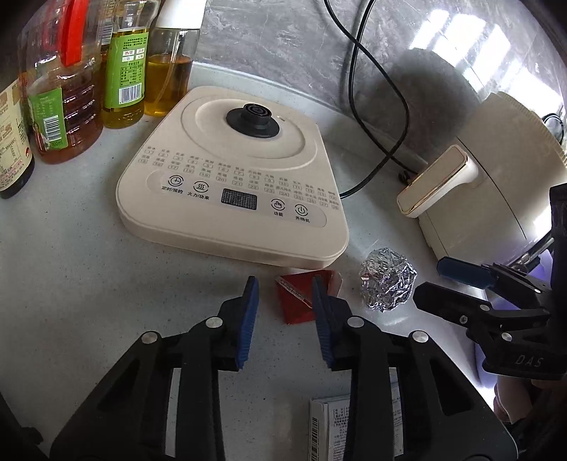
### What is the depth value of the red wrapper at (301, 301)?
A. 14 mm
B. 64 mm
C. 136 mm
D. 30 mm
C. 136 mm

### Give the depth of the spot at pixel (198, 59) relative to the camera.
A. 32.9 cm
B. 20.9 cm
B. 20.9 cm

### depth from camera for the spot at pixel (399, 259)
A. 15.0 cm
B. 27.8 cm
A. 15.0 cm

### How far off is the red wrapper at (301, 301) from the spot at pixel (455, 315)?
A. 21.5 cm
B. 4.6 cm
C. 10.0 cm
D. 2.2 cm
C. 10.0 cm

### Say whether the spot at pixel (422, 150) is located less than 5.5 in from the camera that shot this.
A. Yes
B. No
B. No

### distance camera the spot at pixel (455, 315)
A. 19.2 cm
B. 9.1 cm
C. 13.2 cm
B. 9.1 cm

